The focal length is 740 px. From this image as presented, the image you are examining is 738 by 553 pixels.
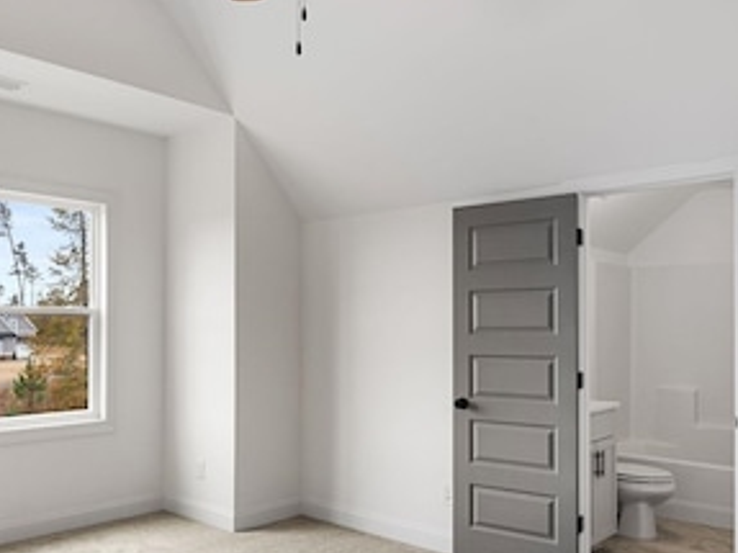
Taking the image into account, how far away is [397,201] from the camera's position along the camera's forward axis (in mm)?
4736

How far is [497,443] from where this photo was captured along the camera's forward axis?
4139 millimetres

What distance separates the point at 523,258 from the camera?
4.08m

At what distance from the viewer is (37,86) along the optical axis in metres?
4.15

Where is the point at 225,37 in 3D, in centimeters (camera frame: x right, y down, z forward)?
(-82, -133, 420)

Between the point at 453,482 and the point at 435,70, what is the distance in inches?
90.5

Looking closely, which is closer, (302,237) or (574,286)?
(574,286)

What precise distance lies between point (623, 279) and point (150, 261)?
3712mm

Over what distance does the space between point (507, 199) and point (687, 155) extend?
0.97 meters

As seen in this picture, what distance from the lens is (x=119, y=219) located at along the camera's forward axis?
504 cm

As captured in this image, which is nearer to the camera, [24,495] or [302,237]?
[24,495]

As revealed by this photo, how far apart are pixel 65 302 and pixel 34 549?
1589 mm

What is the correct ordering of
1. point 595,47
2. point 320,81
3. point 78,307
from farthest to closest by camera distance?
point 78,307
point 320,81
point 595,47

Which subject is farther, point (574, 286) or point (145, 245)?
point (145, 245)

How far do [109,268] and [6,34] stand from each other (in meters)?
1.75

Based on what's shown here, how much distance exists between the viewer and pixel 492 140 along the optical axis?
13.2 feet

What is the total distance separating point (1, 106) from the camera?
14.7 feet

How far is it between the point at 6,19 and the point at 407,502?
138 inches

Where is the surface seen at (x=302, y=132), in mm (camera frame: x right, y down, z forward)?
(-419, -874, 4580)

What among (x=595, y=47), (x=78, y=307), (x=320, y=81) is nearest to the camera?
(x=595, y=47)

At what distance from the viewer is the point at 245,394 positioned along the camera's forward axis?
4.80m

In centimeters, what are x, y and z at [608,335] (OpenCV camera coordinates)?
(185, 47, 579)

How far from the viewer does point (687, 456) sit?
18.2 ft
